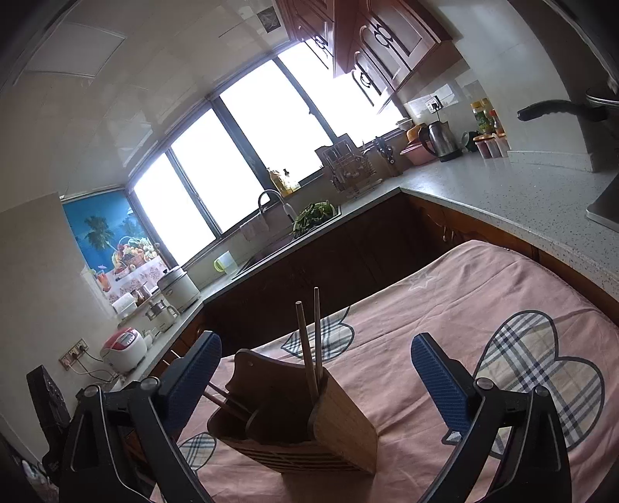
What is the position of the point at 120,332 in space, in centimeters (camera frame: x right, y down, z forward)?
(-114.3, 39.4, 101.0)

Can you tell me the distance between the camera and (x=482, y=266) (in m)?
0.361

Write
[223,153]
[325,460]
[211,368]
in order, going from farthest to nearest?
[223,153]
[325,460]
[211,368]

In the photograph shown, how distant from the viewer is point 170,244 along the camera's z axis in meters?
2.180

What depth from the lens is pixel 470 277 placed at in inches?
14.33

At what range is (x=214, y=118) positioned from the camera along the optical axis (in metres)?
1.707

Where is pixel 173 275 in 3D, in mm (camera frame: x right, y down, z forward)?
(-1038, 73, 1539)

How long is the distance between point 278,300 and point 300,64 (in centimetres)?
194.0

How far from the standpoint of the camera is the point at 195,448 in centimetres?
33.0

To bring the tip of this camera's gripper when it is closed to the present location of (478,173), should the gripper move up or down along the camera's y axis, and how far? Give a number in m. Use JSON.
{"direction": "up", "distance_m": 0.353}

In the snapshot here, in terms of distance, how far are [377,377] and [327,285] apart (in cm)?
104.7

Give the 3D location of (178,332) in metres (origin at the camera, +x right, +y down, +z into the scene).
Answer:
(-0.784, 0.385, 1.178)

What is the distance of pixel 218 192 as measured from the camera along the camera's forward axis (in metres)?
1.973

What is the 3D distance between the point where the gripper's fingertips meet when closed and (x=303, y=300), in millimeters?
1293

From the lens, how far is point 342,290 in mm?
1370

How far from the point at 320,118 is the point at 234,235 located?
1.196 metres

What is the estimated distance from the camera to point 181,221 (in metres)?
2.082

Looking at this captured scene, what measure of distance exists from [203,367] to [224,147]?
216.9cm

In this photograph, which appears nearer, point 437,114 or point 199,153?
point 437,114

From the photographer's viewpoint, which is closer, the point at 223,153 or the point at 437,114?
the point at 437,114

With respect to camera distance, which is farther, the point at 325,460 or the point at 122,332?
the point at 122,332

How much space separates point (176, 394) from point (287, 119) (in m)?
2.073

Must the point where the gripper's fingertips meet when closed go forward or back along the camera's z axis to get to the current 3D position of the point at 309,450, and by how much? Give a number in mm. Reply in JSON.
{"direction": "forward", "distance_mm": 30}

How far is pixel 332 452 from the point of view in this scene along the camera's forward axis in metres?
0.155

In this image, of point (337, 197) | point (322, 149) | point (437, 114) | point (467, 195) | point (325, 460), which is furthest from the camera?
point (337, 197)

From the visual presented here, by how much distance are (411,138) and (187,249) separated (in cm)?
223.0

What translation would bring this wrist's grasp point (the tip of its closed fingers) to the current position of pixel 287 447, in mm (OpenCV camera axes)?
(-25, 125, 36)
